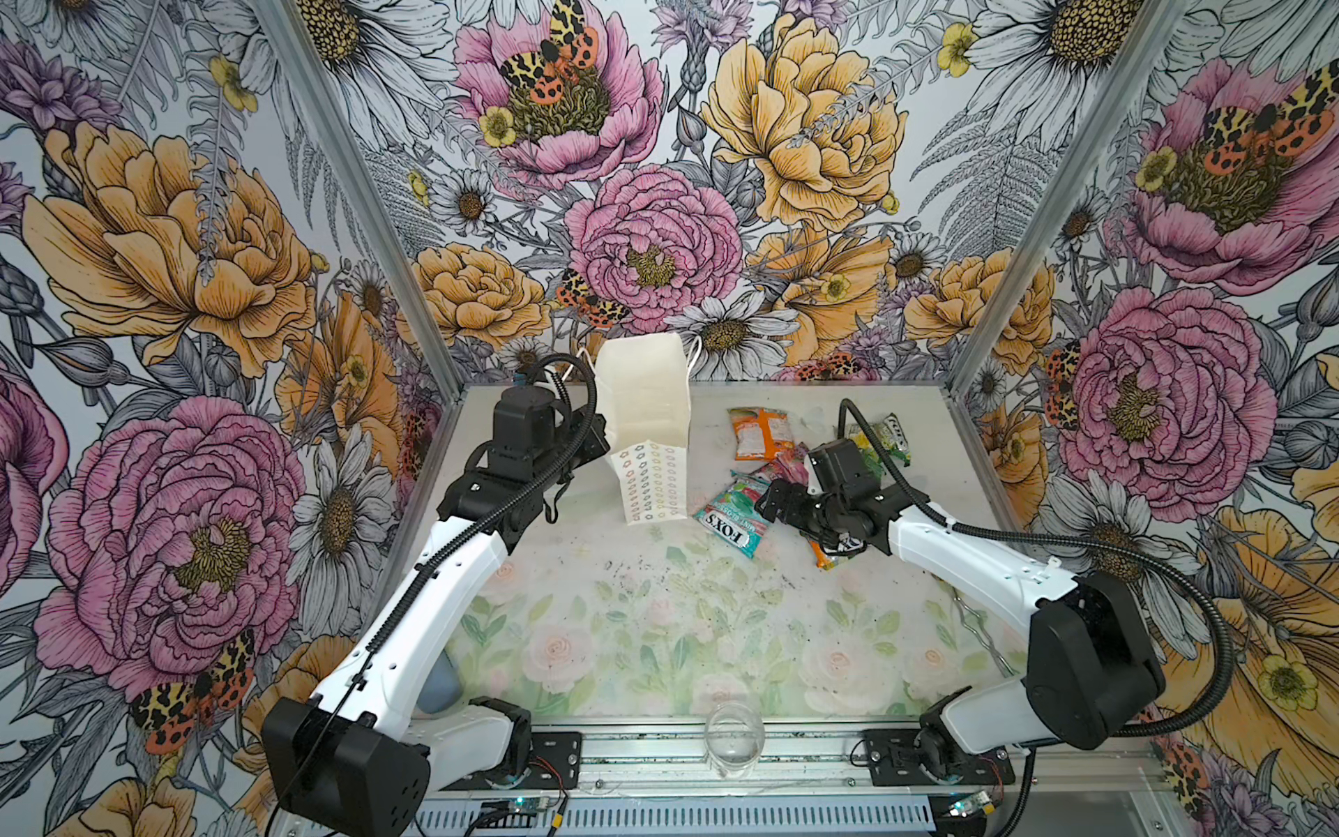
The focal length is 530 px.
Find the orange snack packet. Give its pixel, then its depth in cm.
(760, 432), 110.8 cm
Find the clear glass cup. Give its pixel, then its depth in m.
(734, 728), 0.786 m
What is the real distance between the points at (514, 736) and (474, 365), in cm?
83.9
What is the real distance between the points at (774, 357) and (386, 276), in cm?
81.1
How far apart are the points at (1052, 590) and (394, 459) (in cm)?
106.7
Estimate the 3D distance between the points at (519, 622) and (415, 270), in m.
0.701
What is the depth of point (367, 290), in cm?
95.1
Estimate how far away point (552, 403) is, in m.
0.573
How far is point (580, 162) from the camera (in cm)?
89.2
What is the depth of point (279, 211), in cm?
73.9
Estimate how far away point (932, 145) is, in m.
0.879
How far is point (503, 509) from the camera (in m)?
0.498
